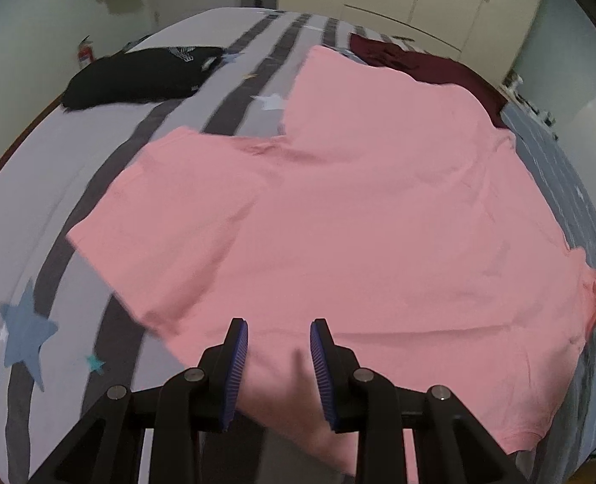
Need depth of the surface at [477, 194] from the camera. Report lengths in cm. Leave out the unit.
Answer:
29.5
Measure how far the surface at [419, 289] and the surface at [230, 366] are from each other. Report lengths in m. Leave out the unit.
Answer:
0.176
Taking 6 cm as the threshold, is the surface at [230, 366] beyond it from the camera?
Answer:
yes
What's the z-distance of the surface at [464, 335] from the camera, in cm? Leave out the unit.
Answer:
18.8
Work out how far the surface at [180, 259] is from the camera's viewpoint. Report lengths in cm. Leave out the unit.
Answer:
18.6
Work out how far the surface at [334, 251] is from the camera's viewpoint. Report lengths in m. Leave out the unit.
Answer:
0.209
